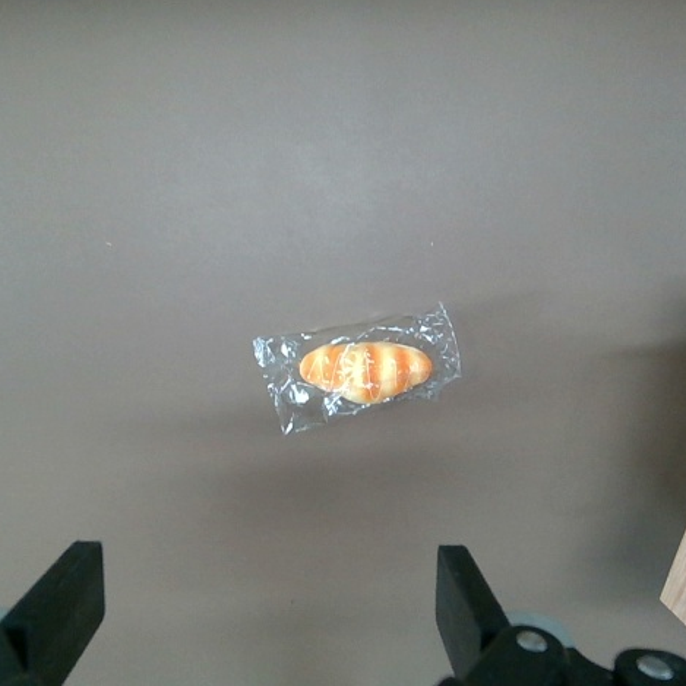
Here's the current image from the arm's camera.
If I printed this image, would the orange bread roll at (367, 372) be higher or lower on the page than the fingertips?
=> higher
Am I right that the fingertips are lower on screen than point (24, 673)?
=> no
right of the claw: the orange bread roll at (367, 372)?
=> yes
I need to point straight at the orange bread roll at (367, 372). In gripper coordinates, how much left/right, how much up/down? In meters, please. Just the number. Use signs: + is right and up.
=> 0.07, -0.04
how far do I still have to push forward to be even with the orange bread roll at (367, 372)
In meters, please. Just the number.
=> 0.38
